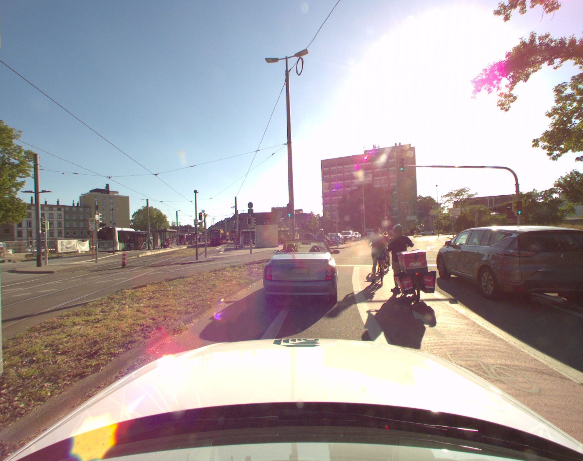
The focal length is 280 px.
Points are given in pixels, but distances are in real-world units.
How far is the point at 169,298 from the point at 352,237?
33.0 meters

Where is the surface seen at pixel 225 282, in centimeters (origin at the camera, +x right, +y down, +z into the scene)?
(-199, 153, 836)

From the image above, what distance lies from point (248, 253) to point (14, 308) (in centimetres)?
1830

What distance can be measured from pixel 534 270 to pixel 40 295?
1293 centimetres

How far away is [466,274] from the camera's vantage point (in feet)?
24.4

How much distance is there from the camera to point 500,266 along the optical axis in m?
5.82

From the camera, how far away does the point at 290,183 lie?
54.5ft

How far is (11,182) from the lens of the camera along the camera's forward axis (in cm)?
4099

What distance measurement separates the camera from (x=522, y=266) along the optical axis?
5.51 metres

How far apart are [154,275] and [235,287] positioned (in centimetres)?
615

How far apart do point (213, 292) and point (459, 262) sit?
6688 millimetres

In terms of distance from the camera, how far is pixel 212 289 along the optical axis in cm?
731

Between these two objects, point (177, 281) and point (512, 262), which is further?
point (177, 281)

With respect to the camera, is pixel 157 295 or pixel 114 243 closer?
pixel 157 295

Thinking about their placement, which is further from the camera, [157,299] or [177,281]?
[177,281]

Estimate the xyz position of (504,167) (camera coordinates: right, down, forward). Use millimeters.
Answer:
(12728, -3714, 16674)

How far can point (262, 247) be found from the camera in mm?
34426

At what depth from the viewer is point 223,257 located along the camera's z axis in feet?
69.9

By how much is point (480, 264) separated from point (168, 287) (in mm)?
7989

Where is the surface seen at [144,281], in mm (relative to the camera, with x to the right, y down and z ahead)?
(-5467, 1865, 10398)

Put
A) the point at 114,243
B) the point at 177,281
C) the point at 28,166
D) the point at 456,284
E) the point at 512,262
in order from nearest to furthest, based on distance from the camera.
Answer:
the point at 512,262, the point at 456,284, the point at 177,281, the point at 114,243, the point at 28,166

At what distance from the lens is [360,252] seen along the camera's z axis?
68.7 feet

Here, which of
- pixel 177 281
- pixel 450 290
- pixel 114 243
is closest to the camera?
pixel 450 290
